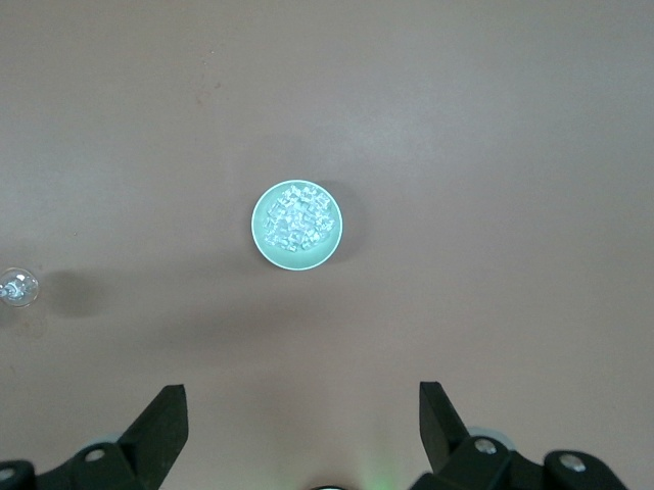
> Estimate the real-world distance between the spot at pixel (193, 306) and the ice @ (297, 219). Report lengths in centimeters. Answer in JSON.
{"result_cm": 23.1}
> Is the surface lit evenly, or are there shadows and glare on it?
The lighting is uneven, with soft shadows and a pale sheen on the surface.
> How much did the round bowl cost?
I can't tell what the bowl cost from the photo.
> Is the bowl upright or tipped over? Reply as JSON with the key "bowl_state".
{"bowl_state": "upright"}
